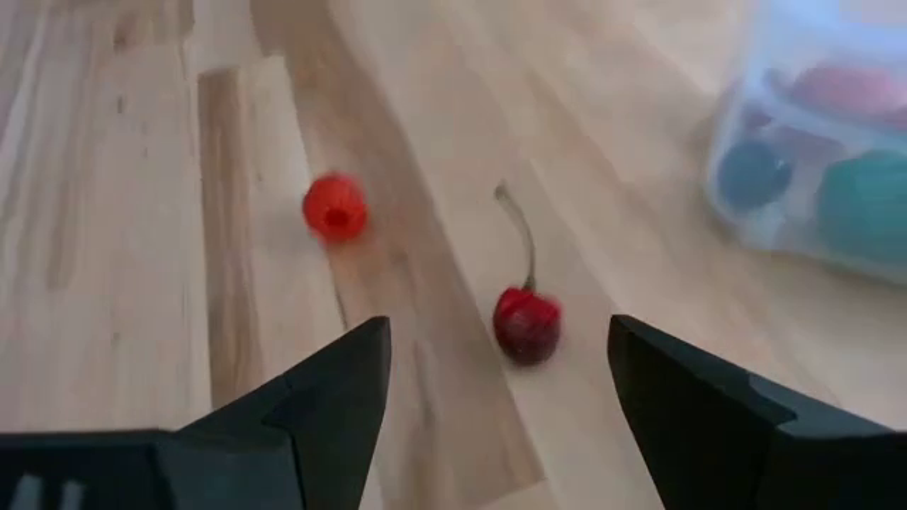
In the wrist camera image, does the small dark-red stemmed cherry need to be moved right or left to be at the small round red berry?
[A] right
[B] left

[B]

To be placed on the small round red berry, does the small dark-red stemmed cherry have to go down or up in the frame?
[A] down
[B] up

[B]

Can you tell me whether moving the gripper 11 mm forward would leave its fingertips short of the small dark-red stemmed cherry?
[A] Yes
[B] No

[A]

